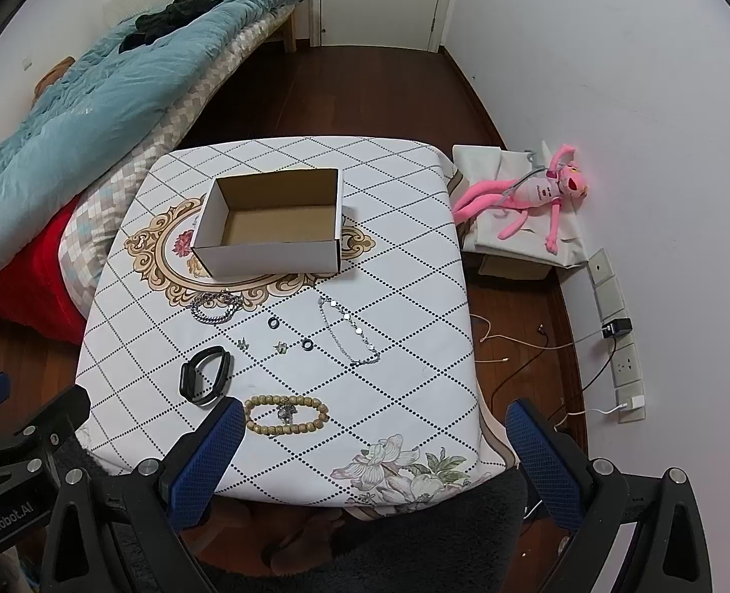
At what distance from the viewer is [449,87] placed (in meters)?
1.461

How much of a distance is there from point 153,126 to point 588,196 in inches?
42.94

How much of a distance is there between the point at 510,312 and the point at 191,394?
0.836 m

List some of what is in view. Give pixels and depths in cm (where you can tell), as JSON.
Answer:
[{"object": "black wristband", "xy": [205, 374], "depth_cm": 32.3}, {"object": "thin silver chain", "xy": [348, 331]}, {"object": "pink plush toy", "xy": [529, 195], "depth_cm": 74.0}, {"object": "silver chain bracelet", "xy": [217, 306]}, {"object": "wooden bead bracelet", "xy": [285, 415]}]

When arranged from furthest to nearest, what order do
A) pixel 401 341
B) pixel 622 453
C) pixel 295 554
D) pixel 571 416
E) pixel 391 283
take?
pixel 571 416 > pixel 622 453 > pixel 295 554 > pixel 391 283 > pixel 401 341

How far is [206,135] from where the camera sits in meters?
1.171

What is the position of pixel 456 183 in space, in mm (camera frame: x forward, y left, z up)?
(575, -180, 226)

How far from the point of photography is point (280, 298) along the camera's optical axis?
36.9 cm

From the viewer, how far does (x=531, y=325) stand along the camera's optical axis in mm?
833

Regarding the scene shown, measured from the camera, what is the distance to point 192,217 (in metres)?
0.420

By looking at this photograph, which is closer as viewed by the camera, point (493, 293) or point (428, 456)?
point (428, 456)

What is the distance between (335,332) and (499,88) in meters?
1.336

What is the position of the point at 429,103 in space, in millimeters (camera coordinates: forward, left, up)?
(1342, -315, 985)

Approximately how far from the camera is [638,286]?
49.2 cm

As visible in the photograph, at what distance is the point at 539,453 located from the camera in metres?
0.076

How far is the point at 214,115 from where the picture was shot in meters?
1.245

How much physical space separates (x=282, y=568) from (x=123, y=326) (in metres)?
0.513

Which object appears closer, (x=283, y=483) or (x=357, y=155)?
(x=283, y=483)
